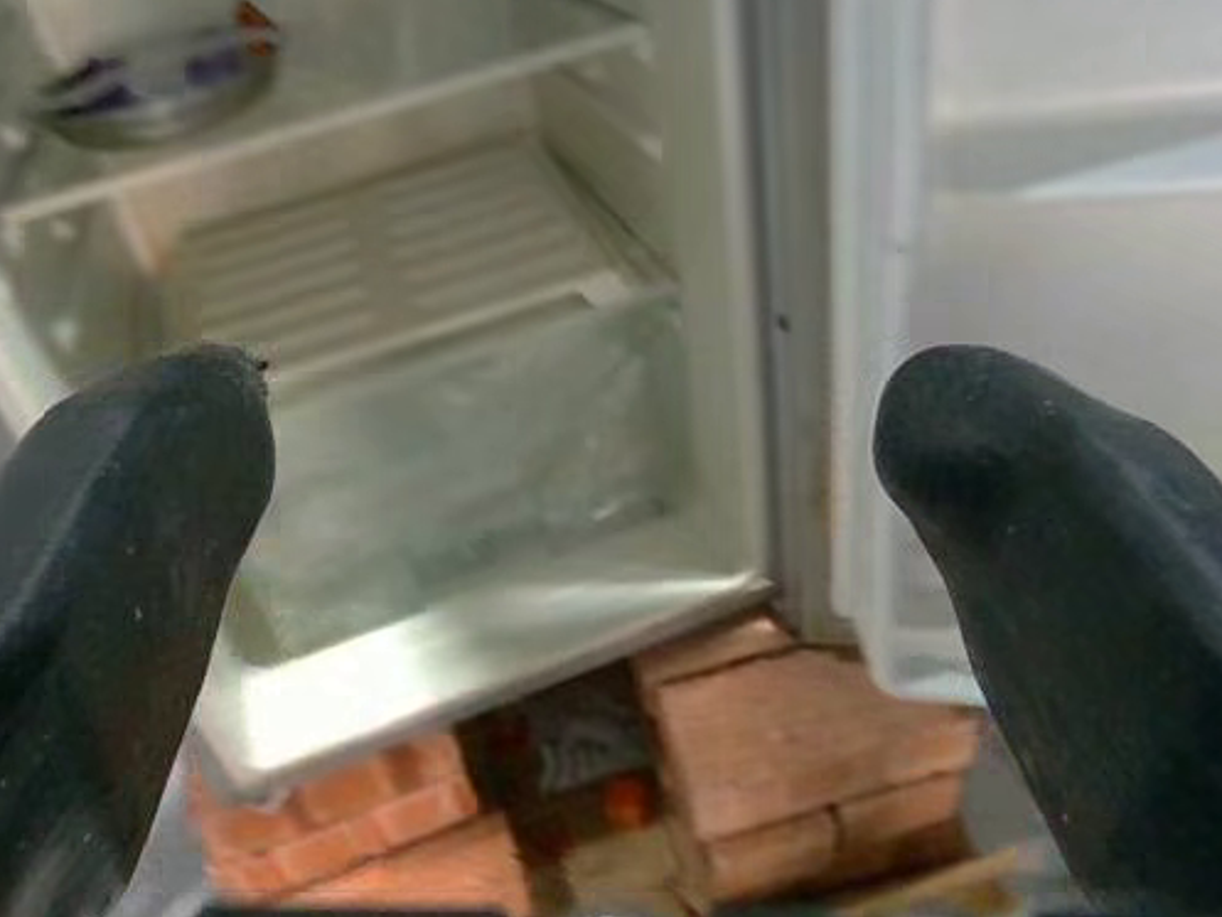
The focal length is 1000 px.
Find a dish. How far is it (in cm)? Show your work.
Position in the image: (161, 79)
Opposite edges: (45, 132), (280, 43)
Size in the image = √((280 - 45)² + (132 - 43)²) = 251 px
True size ≈ 13.0 cm
Distance = focal length × true size / size in the image = 1000 × 13.0 / 251 = 51.8 cm
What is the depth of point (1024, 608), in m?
0.081
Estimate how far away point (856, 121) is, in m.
0.444
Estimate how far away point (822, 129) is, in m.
0.472
